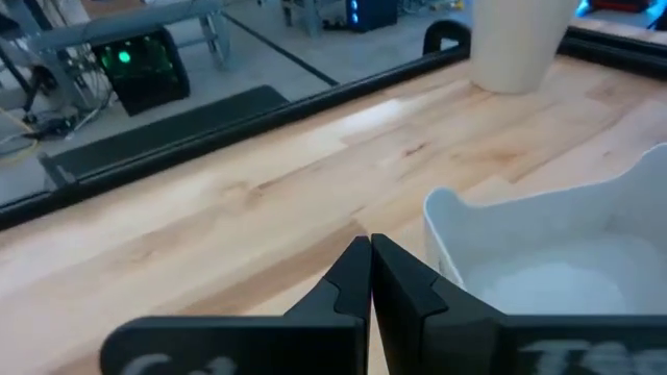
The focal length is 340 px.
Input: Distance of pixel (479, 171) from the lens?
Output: ~348 millimeters.
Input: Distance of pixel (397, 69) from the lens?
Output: ~521 millimeters.
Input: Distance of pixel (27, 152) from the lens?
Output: ~2397 millimeters.
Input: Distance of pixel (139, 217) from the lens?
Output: ~344 millimeters.
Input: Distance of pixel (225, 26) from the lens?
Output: ~3327 millimeters.
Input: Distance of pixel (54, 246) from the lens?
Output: ~322 millimeters.
